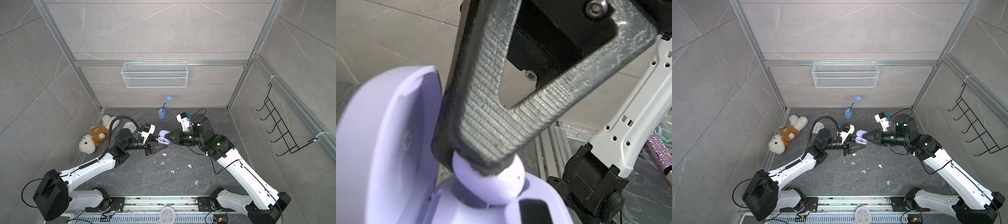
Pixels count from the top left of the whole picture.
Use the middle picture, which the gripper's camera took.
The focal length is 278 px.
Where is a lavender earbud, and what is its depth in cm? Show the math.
Pixel: (489, 183)
Edges: (455, 177), (525, 180)
Size in the image = √((525 - 455)² + (180 - 177)²) = 70 px
Physical size ≈ 2.0 cm
Distance = focal length · physical size / size in the image = 278 · 2.0 / 70 = 7.9 cm
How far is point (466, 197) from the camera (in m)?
0.079
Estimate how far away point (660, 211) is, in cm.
57.4
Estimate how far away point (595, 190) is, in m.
0.391
